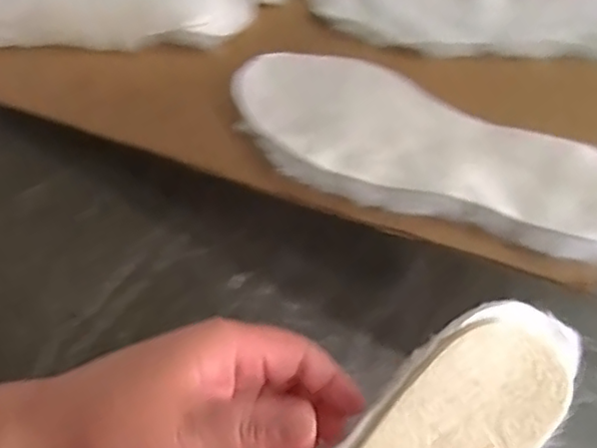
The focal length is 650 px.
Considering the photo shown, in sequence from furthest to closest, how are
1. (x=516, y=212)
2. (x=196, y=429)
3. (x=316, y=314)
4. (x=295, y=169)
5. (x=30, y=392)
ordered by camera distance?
1. (x=316, y=314)
2. (x=295, y=169)
3. (x=516, y=212)
4. (x=30, y=392)
5. (x=196, y=429)

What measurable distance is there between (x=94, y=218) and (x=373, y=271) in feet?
0.700

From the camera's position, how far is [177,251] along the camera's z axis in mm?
492

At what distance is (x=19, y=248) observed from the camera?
19.38 inches

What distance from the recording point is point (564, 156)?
1.238 feet

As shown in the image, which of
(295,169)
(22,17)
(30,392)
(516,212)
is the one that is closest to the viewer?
(30,392)

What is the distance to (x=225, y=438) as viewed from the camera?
26.0 cm

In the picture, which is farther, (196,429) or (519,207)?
(519,207)

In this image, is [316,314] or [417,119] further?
[316,314]

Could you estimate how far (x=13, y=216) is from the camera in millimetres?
503

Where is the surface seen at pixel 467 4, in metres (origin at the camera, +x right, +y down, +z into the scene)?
(0.128, -0.166, 0.480)

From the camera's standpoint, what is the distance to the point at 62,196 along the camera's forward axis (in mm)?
505

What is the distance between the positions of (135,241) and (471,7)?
0.307 m

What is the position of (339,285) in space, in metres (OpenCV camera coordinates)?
(0.031, 0.045, 0.478)

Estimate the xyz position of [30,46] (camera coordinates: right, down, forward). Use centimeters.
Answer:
(-22.1, -14.7, 55.1)

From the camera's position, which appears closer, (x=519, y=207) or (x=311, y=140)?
(x=519, y=207)

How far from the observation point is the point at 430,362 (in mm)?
269

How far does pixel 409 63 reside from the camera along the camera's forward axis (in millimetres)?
473

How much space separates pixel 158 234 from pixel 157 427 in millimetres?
248

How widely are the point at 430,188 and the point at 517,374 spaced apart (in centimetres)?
14.7

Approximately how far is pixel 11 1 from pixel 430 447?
0.480m

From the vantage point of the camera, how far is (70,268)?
19.28 inches

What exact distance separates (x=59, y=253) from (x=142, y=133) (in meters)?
0.108
